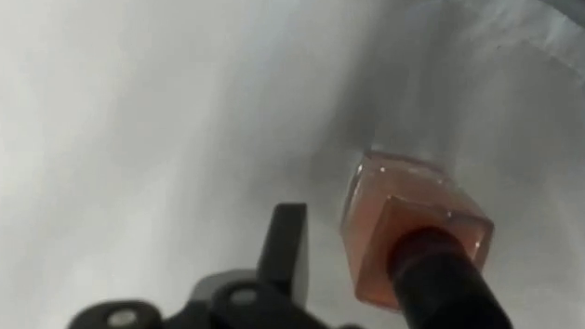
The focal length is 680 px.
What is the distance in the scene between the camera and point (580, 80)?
0.591 ft

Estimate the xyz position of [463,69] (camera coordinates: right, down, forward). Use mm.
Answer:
(46, -26, 180)

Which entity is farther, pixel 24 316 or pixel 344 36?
pixel 24 316

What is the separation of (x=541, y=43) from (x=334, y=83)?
57 millimetres

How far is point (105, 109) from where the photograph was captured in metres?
0.186

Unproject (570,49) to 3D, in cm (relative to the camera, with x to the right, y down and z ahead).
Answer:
(7.5, -3.1, 17.7)

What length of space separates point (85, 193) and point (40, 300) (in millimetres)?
34

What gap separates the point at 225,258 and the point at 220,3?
71 millimetres

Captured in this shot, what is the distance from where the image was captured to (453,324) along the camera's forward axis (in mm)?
134

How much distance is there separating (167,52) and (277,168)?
43 millimetres

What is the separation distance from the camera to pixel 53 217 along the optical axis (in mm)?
194

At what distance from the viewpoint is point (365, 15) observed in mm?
177

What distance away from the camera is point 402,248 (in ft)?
0.509

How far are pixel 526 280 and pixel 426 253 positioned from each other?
6.6 centimetres

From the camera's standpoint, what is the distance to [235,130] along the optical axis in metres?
0.187

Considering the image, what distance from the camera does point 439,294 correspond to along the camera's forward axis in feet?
0.449

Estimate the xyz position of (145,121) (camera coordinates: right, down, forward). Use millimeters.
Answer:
(-39, -12, 187)

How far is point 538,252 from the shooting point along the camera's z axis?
0.197m

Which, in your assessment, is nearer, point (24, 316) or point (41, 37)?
point (41, 37)

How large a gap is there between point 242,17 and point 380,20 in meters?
0.036

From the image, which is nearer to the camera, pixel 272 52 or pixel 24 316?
pixel 272 52
